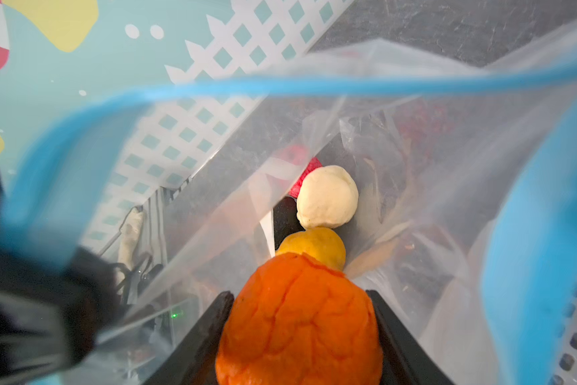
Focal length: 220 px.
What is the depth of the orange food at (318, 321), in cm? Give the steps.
True size ≈ 5.1 cm
Edges: (227, 321), (375, 321)
Size in the image = 375 - 227 = 148 px
Distance from the camera = focal length * true size / size in the image = 220 * 5.1 / 148 = 7.6 cm
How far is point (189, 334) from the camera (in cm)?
7.3
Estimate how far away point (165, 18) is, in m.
0.397
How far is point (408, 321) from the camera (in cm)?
21.6
